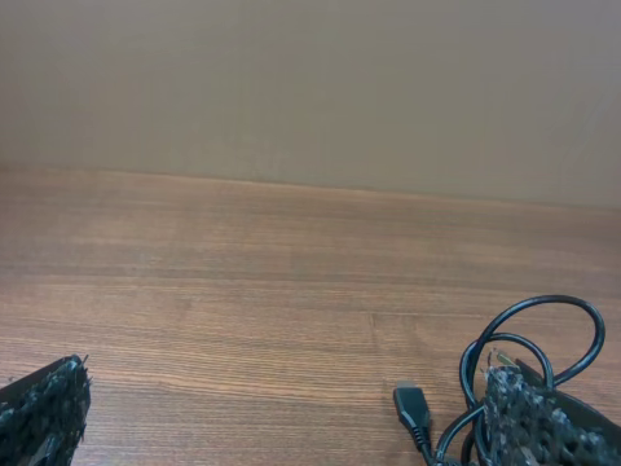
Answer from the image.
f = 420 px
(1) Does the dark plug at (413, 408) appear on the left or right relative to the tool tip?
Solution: right
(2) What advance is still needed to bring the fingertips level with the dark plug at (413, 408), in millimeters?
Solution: ~132 millimeters
